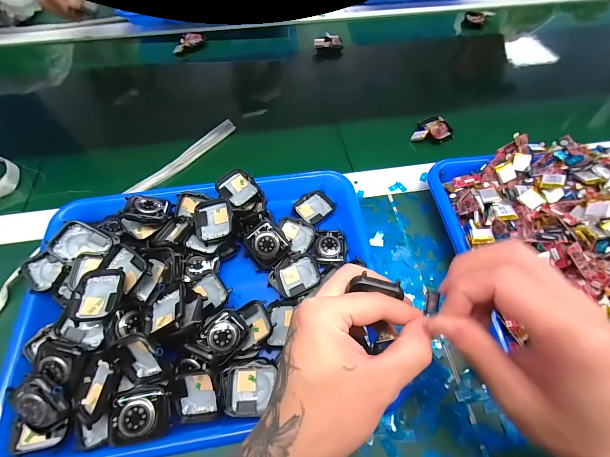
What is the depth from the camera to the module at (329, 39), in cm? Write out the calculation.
Opposite edges: (313, 41), (341, 40)
Actual span across the line of sight ≈ 5.2 cm
Span in the image = √((341 − 313)² + (41 − 40)²) = 28 px
Focal length ≈ 300 px
Depth = focal length × actual span / span in the image = 300 × 5.2 / 28 = 55.7 cm
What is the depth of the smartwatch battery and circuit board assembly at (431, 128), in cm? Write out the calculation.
Opposite edges: (411, 134), (453, 134)
Actual span across the line of sight ≈ 6.0 cm
Span in the image = 453 − 411 = 42 px
Depth = focal length × actual span / span in the image = 300 × 6.0 / 42 = 42.9 cm
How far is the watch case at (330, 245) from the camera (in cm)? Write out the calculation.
Opposite edges: (313, 247), (347, 247)
Actual span across the line of sight ≈ 3.7 cm
Span in the image = 347 − 313 = 34 px
Depth = focal length × actual span / span in the image = 300 × 3.7 / 34 = 32.6 cm
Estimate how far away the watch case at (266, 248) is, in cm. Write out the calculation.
Opposite edges: (252, 228), (279, 260)
Actual span across the line of sight ≈ 4.3 cm
Span in the image = √((279 − 252)² + (260 − 228)²) = 42 px
Depth = focal length × actual span / span in the image = 300 × 4.3 / 42 = 30.7 cm
